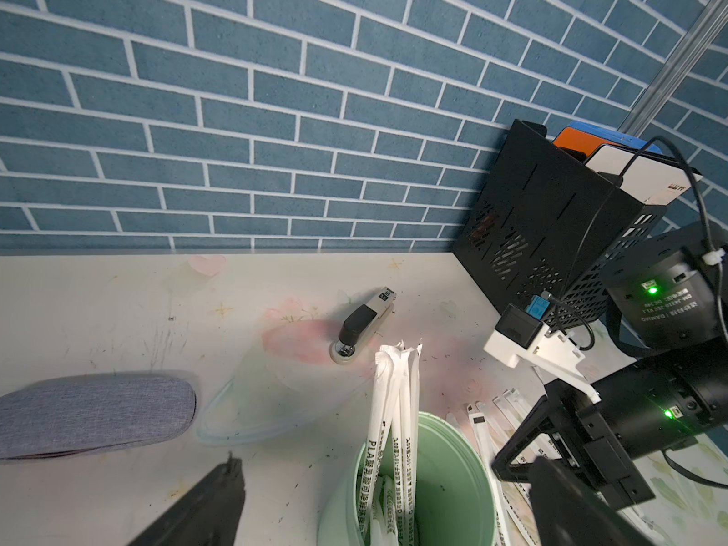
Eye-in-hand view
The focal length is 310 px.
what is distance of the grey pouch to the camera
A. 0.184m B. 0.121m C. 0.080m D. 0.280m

D. 0.280m

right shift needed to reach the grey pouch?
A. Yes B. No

B. No

